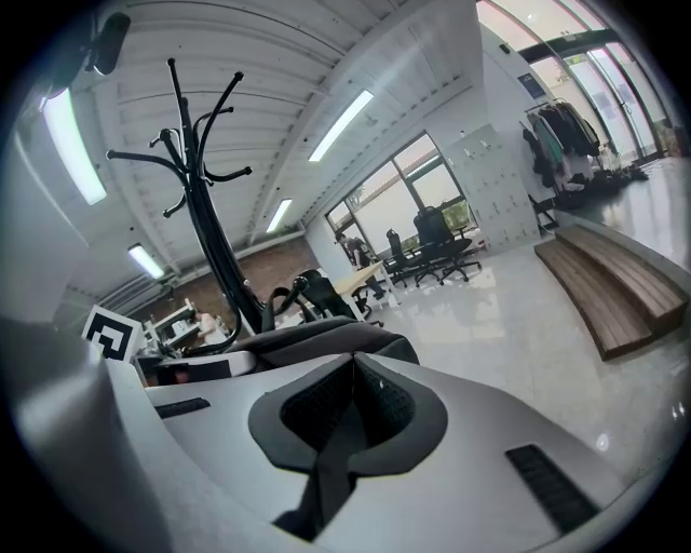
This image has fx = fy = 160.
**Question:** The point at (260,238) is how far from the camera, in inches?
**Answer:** 161.4 in

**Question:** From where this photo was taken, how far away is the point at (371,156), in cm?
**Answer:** 299.5 cm

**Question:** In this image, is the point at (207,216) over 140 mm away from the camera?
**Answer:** Yes

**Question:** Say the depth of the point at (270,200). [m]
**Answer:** 2.680 m

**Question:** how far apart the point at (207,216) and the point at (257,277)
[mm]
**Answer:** 4363 mm

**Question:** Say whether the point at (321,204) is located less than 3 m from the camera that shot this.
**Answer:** No

